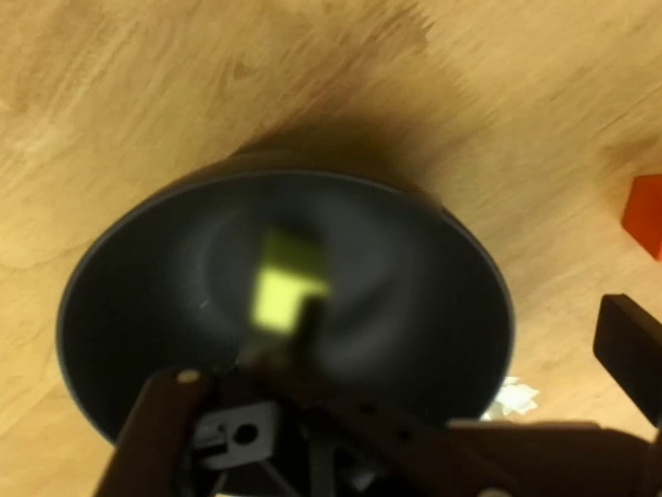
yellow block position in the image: (283, 286)
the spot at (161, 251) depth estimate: 21.7 centimetres
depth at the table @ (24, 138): 21.2 centimetres
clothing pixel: can't see any clothing
